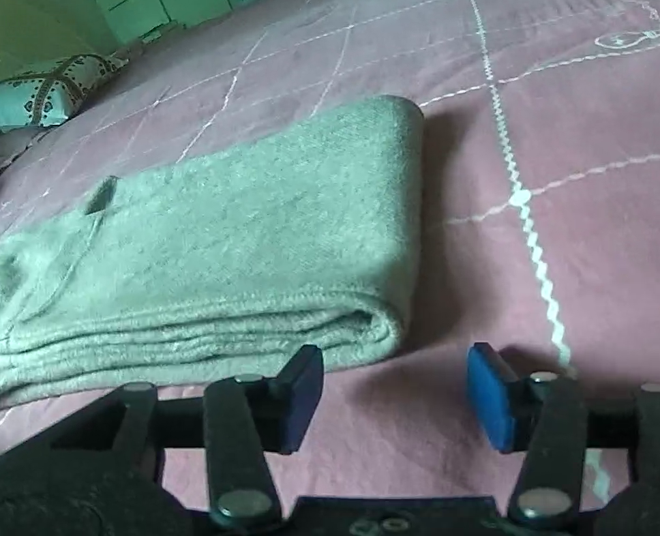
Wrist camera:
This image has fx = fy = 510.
Quick one: depth of pixel (408, 7), in mm? Leave out the unit.
=> 530
Quick one: depth of pixel (301, 329), in mm? Leave out the unit.
=> 161
Quick one: depth of pixel (14, 3), in mm? Leave out the unit.
=> 1339
Quick one: depth of pixel (569, 99), in mm? Leave out the unit.
=> 244
